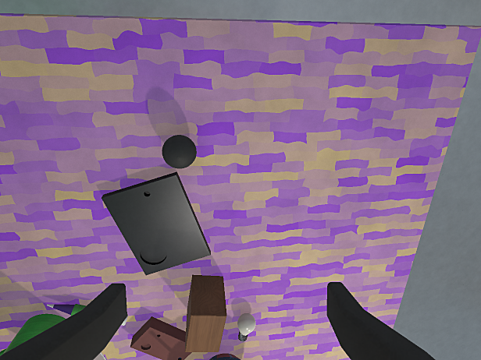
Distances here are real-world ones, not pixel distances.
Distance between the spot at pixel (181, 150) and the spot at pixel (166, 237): 0.153 m
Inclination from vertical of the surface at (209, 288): 0°
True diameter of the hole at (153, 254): 0.039 m
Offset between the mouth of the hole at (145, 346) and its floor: 0.005 m
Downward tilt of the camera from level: 64°
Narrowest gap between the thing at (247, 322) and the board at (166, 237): 0.146 m
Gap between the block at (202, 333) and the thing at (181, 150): 0.199 m
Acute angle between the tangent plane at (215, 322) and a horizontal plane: 0°
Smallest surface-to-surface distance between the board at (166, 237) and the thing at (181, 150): 0.018 m
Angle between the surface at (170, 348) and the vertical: 90°
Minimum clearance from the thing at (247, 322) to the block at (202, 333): 0.040 m
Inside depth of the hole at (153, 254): 0.005 m
